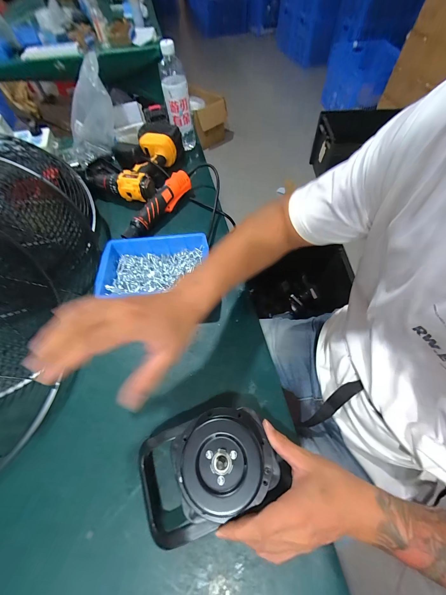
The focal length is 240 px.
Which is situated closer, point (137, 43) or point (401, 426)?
point (401, 426)

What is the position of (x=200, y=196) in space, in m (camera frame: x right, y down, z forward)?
(-0.059, -0.269, 0.646)

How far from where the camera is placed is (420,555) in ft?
0.866

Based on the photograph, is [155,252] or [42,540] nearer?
[42,540]

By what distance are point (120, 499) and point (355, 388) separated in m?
0.384

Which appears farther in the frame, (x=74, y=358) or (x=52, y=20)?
(x=52, y=20)

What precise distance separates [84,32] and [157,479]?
106.24 inches

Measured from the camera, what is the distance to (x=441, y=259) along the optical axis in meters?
0.215

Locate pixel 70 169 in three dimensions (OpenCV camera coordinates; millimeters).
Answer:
(-341, -285, 540)

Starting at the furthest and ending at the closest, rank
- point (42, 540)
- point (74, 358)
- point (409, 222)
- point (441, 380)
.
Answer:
1. point (42, 540)
2. point (441, 380)
3. point (409, 222)
4. point (74, 358)

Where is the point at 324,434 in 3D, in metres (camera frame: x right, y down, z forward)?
(0.206, 0.277, 0.489)

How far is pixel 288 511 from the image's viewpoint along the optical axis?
25.0 cm

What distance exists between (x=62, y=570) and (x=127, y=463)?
11.9 centimetres

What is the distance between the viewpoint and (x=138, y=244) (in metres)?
0.492

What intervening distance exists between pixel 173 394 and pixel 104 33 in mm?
2398

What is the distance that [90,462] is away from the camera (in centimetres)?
34.2

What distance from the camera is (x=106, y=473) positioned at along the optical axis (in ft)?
1.097

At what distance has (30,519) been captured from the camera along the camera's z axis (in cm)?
31.2

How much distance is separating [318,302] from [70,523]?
105.8 centimetres

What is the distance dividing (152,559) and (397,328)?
1.329 ft

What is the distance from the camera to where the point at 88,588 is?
0.280m

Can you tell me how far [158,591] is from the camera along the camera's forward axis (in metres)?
0.278

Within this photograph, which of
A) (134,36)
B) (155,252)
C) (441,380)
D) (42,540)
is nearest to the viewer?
(441,380)
